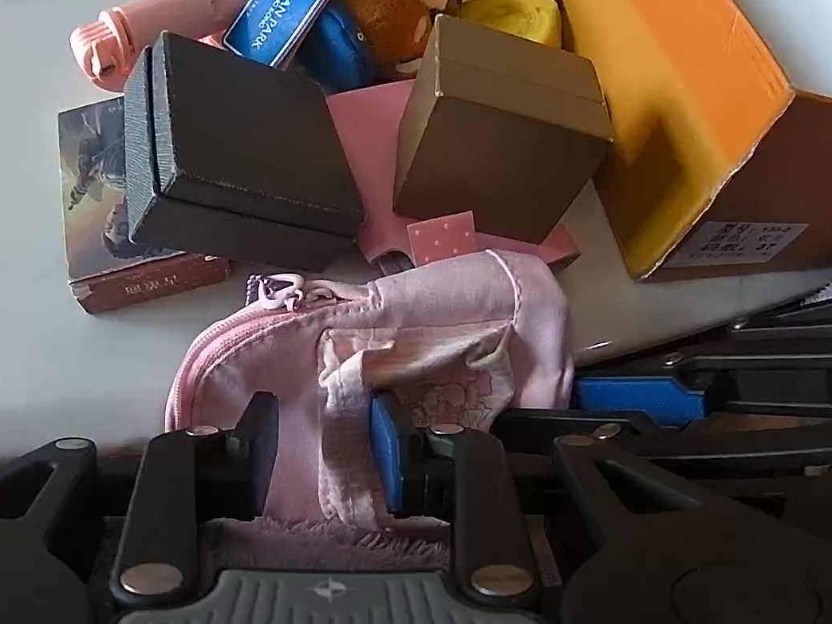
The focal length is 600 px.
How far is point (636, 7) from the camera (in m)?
0.194
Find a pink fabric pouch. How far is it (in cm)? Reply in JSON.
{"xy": [408, 337], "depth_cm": 14.5}
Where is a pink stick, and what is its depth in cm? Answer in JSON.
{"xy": [152, 18], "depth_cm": 22.7}
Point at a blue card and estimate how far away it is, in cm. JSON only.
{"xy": [284, 2], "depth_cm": 23.1}
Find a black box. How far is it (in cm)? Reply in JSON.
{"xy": [240, 146], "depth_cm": 17.7}
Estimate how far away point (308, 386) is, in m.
0.141
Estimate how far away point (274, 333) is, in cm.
14.0
